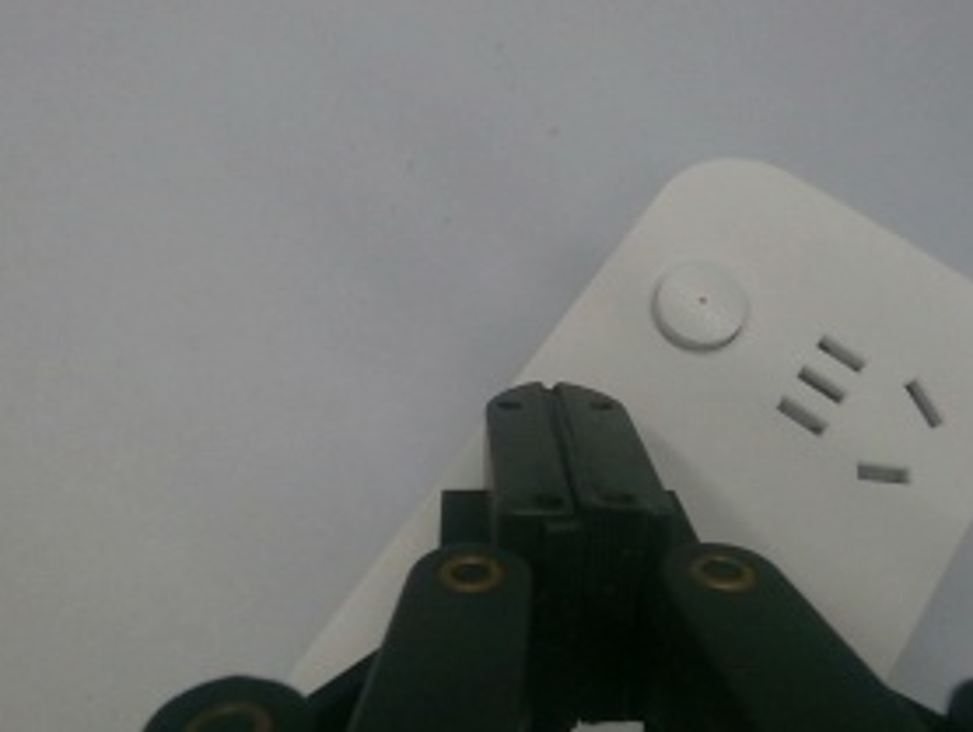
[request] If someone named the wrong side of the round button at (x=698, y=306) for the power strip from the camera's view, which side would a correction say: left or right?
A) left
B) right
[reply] B
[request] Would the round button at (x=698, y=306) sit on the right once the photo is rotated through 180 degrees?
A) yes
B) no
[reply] B
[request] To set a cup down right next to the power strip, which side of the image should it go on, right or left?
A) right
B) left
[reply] A
